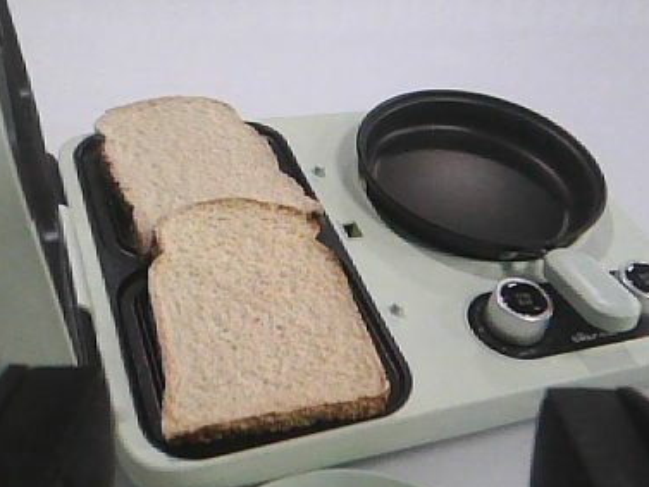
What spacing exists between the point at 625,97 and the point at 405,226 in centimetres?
40.0

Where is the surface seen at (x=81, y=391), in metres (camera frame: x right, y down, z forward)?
(-0.029, 0.018, 0.101)

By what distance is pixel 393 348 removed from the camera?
438mm

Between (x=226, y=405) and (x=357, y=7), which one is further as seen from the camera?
(x=357, y=7)

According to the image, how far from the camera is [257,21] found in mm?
806

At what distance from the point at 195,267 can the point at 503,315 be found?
0.16m

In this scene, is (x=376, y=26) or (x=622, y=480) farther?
(x=376, y=26)

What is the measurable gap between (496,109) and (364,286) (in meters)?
0.20

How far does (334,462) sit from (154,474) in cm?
9.2

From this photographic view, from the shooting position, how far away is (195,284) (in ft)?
1.40

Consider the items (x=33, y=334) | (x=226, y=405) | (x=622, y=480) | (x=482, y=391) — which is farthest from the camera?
(x=482, y=391)

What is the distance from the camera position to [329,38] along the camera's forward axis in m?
0.80

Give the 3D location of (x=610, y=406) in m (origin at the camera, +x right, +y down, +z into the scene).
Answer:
(0.035, 0.020, 0.103)

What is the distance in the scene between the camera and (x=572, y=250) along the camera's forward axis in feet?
1.55

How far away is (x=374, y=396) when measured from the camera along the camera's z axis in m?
0.40

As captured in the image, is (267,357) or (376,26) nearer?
(267,357)

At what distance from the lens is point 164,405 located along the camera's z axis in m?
0.38

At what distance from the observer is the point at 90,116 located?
0.65m

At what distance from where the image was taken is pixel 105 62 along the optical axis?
71.3 centimetres

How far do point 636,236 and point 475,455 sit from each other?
0.606ft

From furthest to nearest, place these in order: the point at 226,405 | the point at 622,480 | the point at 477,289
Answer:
the point at 477,289, the point at 226,405, the point at 622,480

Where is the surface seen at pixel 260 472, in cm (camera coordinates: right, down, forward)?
(-3.0, 10.8, 39.9)

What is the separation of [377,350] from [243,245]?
9.0cm
